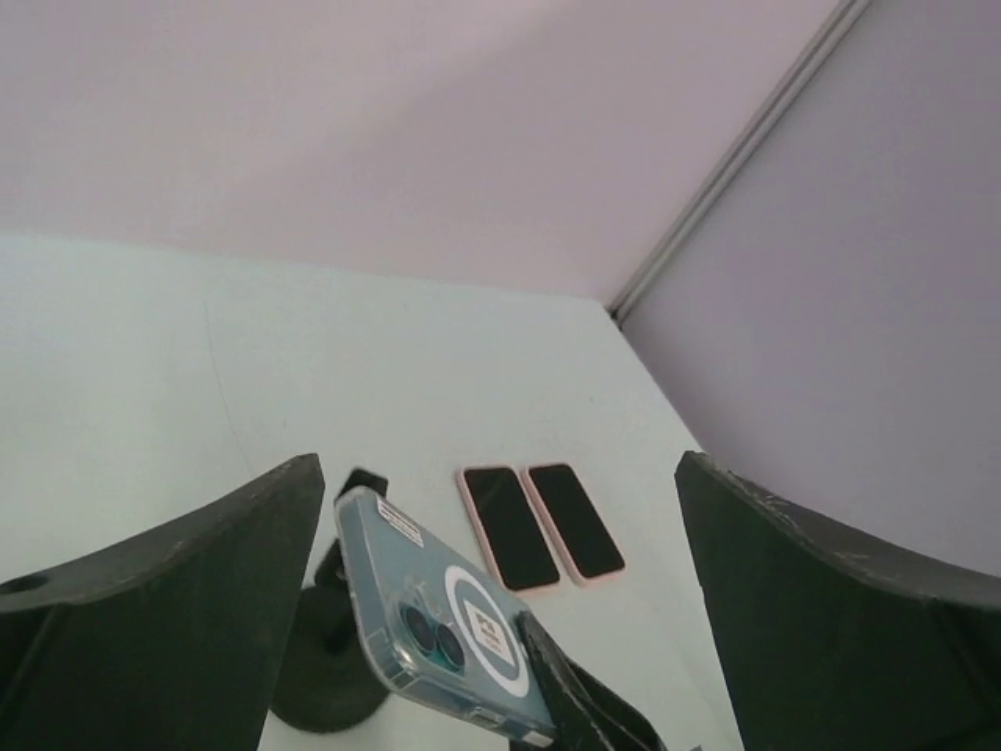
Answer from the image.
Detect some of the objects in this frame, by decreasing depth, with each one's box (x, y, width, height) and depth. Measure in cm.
1. red smartphone: [524, 463, 102, 122]; 69.9 cm
2. red smartphone: [457, 466, 103, 125]; 63.0 cm
3. black phone stand: [271, 468, 118, 266]; 45.1 cm

